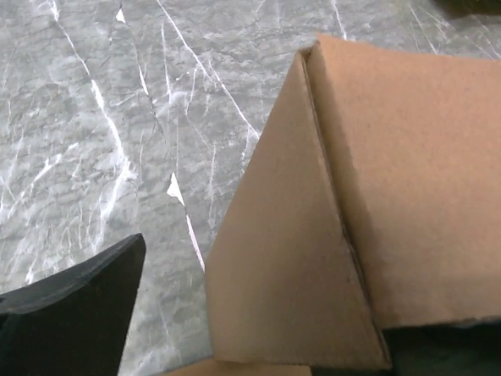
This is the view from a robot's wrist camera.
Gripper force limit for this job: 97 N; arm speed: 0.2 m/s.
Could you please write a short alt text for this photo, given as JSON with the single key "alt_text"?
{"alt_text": "Close view of a brown cardboard object on a grey marbled surface, with a dark pointed shape at the lower left"}
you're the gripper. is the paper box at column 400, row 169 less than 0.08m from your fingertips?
no
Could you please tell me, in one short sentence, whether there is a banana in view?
No, there is no banana in view.
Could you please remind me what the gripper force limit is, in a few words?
It is 97 N.
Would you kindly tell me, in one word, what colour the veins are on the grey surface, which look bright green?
White
